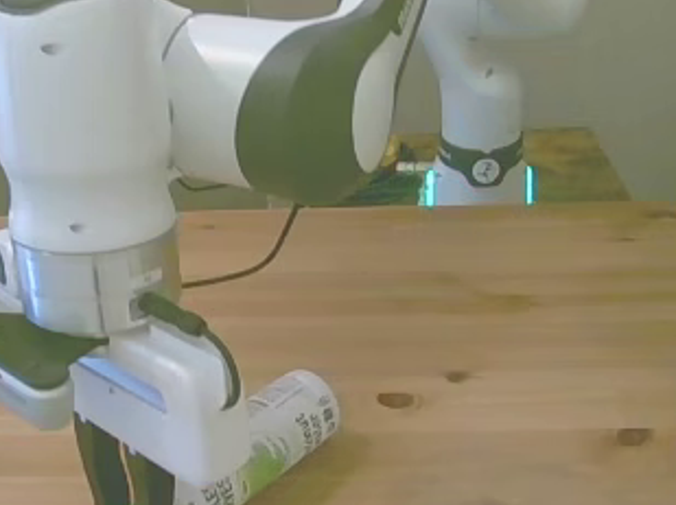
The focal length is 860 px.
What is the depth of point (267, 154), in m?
0.449
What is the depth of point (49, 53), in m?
0.393
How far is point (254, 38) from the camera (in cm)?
46.4
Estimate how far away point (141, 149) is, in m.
0.427
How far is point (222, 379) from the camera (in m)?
0.436
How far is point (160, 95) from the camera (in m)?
0.433
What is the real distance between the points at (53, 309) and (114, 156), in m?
0.091
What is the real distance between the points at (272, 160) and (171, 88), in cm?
7.3
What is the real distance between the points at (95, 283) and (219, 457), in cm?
11.3
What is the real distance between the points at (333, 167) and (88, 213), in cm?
12.7
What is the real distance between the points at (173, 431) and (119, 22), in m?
0.206
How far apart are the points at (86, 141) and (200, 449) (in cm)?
16.5
